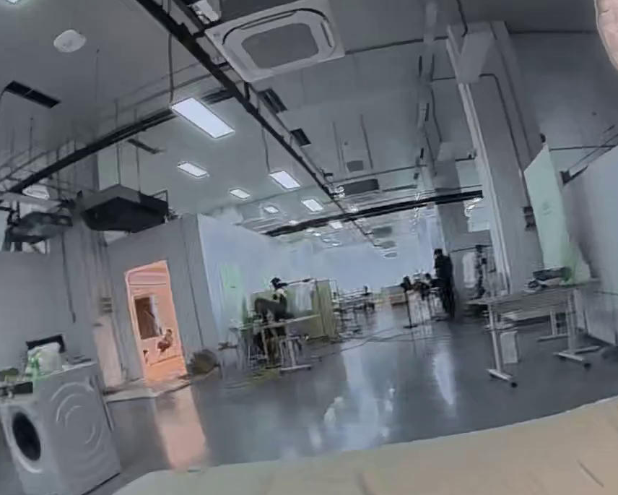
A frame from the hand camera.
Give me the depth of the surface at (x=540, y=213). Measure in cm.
Around 426.0 cm.
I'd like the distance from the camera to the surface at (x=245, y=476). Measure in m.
1.100 m.
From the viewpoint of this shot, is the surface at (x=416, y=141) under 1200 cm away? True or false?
true
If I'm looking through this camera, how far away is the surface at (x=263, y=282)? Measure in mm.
8329 mm from the camera.
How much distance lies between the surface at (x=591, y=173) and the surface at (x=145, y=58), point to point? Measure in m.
It's about 6.207 m.
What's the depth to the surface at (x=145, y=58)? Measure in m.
5.889 m, roughly.
